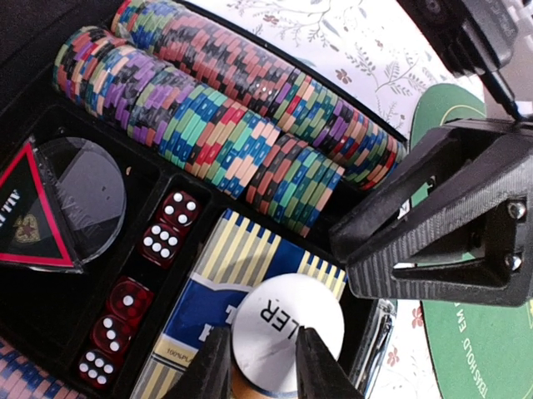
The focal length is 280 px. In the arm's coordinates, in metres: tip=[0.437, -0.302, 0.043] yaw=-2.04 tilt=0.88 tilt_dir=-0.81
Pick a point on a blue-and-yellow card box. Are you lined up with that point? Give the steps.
Blue-and-yellow card box: at (208, 291)
Spot straight below the gripper: (265, 339)
Gap right in the picture ≈ -0.019 m
Gap up in the picture ≈ 0.017 m
Picture right, in the arm's axes = (cos(yaw), sin(yaw)) = (cos(-2.04), sin(-2.04)) = (-0.452, -0.892)
Picture up, in the arm's axes = (-sin(yaw), cos(yaw)) = (0.892, -0.452)
Move = gap right × picture right + gap up × picture up = -0.019 × (-0.452, -0.892) + 0.017 × (0.892, -0.452) = (0.024, 0.009) m
Goal = tip + move = (0.437, -0.302) + (0.024, 0.009) = (0.461, -0.293) m
Length of the move = √(0.024² + 0.009²) = 0.026 m
Lined up (within 0.02 m)? 0.026 ≥ 0.02, so no
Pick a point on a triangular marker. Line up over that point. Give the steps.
Triangular marker: at (33, 208)
Spot straight below the gripper: (265, 339)
Gap right in the picture ≈ -0.094 m
Gap up in the picture ≈ 0.042 m
Picture right, in the arm's axes = (cos(yaw), sin(yaw)) = (cos(-2.04), sin(-2.04)) = (-0.452, -0.892)
Picture up, in the arm's axes = (-sin(yaw), cos(yaw)) = (0.892, -0.452)
Move = gap right × picture right + gap up × picture up = -0.094 × (-0.452, -0.892) + 0.042 × (0.892, -0.452) = (0.080, 0.065) m
Goal = tip + move = (0.437, -0.302) + (0.080, 0.065) = (0.517, -0.237) m
Length of the move = √(0.080² + 0.065²) = 0.103 m
Lined up already (within 0.02 m)? 0.103 ≥ 0.02, so no
